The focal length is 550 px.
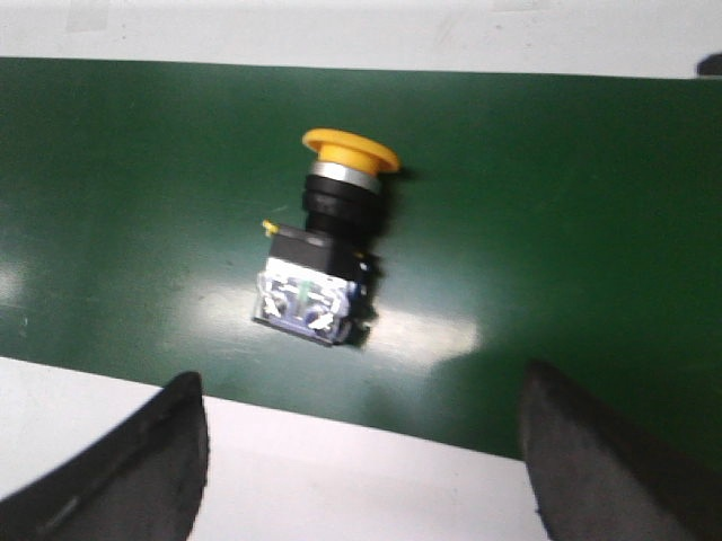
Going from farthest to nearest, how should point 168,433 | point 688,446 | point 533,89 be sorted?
point 533,89
point 688,446
point 168,433

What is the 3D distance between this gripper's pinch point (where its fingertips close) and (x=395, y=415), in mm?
107

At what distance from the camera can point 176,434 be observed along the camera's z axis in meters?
0.097

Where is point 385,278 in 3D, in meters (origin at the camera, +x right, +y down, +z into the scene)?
(0.012, 0.009, 0.229)

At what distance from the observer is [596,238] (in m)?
0.214

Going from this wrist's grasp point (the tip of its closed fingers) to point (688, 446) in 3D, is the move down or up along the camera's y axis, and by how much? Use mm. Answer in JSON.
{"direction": "down", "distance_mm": 34}

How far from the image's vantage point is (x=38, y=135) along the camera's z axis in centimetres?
28.1

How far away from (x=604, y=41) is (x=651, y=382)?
18.2 cm

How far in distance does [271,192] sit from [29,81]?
0.149 m

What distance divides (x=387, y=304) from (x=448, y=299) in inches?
0.98

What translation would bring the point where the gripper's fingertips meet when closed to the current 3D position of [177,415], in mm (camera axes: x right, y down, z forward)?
(-34, -4, -19)

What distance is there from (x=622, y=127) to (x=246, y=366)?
18.0 cm

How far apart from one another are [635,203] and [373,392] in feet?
0.408

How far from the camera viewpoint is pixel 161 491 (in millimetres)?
92

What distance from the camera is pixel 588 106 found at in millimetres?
223

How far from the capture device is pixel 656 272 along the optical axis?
207 millimetres

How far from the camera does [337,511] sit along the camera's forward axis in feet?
0.937

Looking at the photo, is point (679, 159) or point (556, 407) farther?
point (679, 159)

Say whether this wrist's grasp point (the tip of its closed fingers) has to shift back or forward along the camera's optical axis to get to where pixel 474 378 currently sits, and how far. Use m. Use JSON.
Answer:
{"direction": "forward", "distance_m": 0.098}

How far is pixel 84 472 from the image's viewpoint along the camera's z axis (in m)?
0.078

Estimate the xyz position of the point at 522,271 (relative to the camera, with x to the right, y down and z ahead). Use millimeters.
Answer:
(65, 5, 218)

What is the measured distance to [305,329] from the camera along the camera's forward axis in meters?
0.210

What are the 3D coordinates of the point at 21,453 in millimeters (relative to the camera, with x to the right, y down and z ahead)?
(-197, 115, 328)

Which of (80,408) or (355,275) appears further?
(80,408)

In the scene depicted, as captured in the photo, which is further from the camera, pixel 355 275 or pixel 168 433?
pixel 355 275

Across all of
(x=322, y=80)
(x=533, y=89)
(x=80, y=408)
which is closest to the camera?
(x=533, y=89)

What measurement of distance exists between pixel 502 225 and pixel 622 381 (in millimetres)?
72
